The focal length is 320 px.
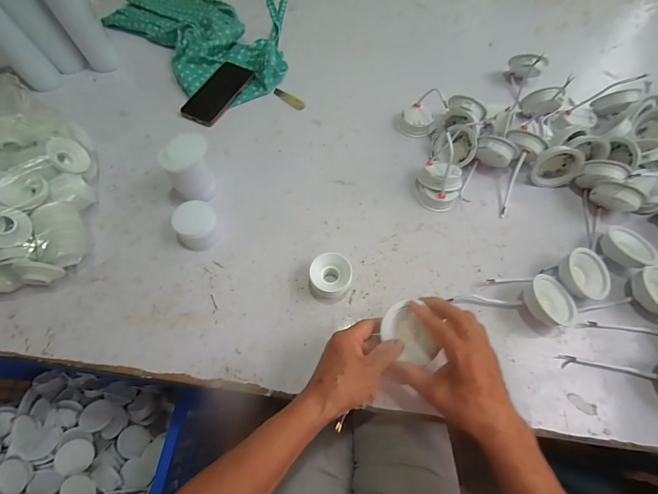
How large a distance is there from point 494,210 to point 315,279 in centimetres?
32.4

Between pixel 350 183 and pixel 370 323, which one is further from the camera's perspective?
pixel 350 183

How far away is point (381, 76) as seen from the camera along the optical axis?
661mm

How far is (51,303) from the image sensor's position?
459 mm

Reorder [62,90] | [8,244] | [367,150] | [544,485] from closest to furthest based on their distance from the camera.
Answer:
[544,485], [8,244], [367,150], [62,90]

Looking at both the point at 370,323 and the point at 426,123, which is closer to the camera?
the point at 370,323

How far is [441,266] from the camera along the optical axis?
1.573 feet

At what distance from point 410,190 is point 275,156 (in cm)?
25.3

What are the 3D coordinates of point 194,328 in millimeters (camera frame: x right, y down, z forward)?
(-186, 113, 440)

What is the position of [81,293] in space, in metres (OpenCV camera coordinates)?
(-0.363, 0.068, 0.466)

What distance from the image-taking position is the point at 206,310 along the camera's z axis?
0.450m

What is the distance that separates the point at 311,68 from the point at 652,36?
0.804m

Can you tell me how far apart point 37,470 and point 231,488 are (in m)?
0.782

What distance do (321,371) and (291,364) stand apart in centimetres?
10.2

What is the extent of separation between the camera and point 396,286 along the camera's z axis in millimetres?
466

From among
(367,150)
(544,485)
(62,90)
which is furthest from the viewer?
(62,90)

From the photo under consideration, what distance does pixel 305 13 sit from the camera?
31.23 inches

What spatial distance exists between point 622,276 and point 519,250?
0.473 feet

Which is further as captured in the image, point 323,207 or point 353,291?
point 323,207

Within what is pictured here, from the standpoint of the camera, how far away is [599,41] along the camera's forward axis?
737 millimetres

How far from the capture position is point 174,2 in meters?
0.788

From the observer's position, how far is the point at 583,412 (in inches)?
15.27

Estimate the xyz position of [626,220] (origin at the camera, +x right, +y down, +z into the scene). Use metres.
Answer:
(0.483, -0.043, 0.514)
